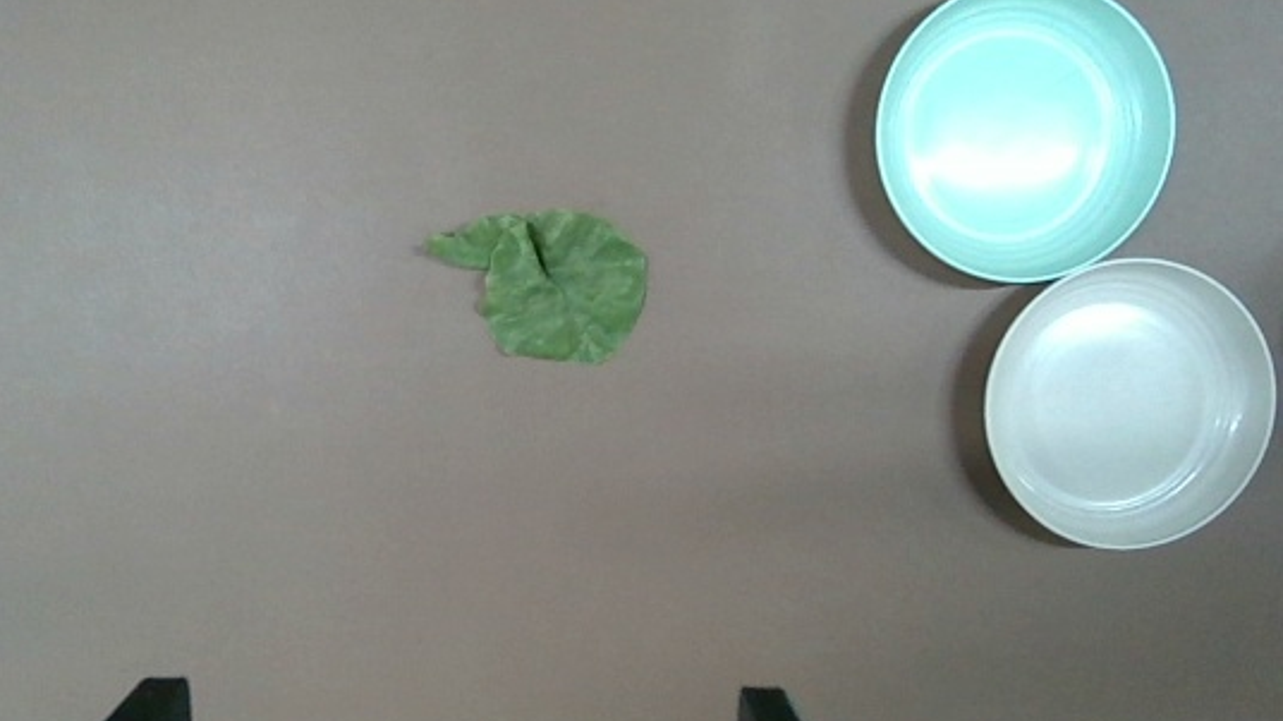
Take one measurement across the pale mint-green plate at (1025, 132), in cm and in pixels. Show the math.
Actual span ≈ 19.8 cm
Edges: (877, 129), (1174, 129)
Span in the image = 1174 − 877 = 297 px
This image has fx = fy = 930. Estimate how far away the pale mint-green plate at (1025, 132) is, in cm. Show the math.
Depth = focal length × actual span / span in the image = 930 × 19.8 / 297 = 62.0 cm
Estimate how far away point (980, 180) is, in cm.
62.8
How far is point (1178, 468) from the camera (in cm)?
64.0
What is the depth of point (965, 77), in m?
0.622
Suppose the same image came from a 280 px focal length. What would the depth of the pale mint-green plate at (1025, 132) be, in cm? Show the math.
Depth = focal length × actual span / span in the image = 280 × 19.8 / 297 = 18.7 cm
